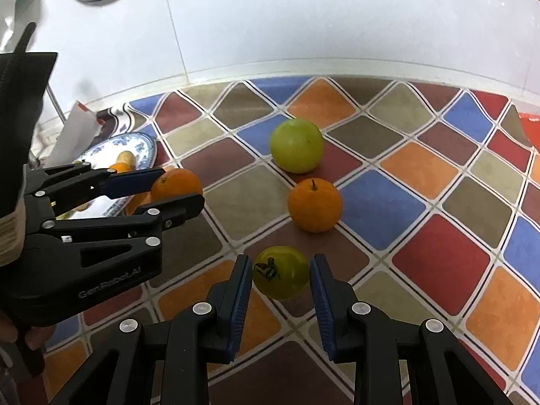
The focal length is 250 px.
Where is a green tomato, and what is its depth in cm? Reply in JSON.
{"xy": [296, 141], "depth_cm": 21.1}
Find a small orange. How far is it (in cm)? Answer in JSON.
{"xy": [314, 201], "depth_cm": 17.1}
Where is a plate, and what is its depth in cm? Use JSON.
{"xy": [102, 155], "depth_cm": 30.8}
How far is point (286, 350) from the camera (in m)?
0.130
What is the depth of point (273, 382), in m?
0.116
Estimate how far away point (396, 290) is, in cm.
14.7
